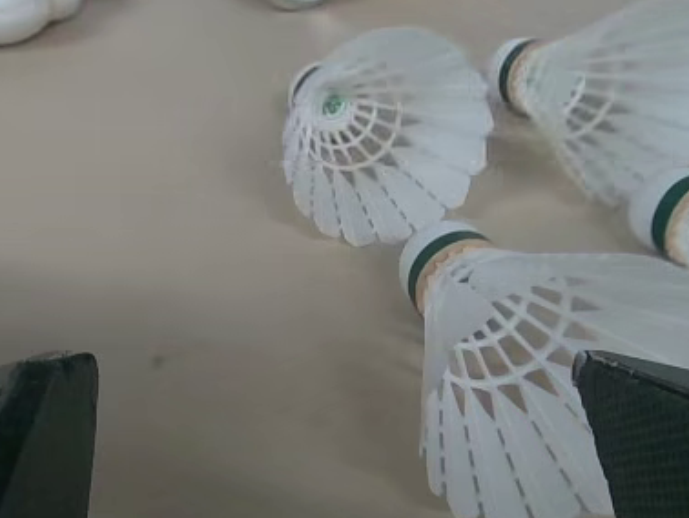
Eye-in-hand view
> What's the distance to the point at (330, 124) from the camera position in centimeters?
I'd estimate 22.9 centimeters.
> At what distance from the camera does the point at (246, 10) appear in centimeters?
The camera is 35.6 centimeters from the point at (246, 10).
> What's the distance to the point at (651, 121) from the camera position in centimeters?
Close to 23.9 centimeters.
